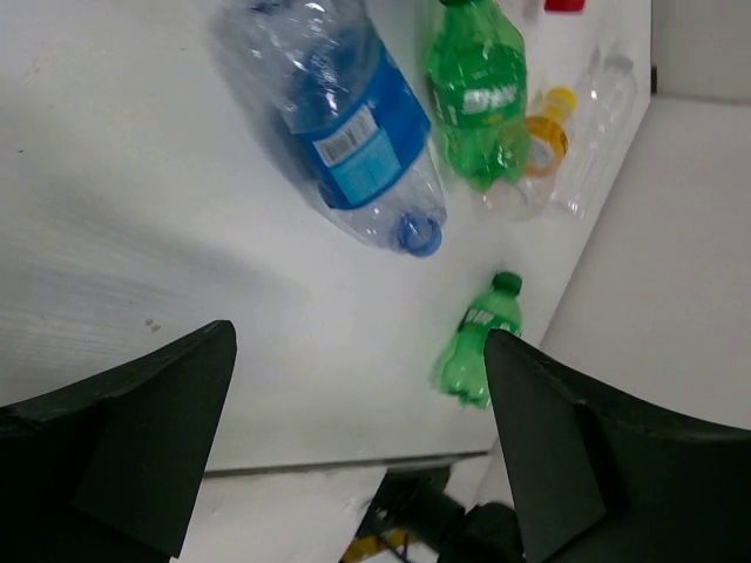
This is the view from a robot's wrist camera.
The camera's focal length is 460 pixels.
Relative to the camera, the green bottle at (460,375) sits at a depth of 47.7cm.
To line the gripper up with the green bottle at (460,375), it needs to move 9.3cm right.
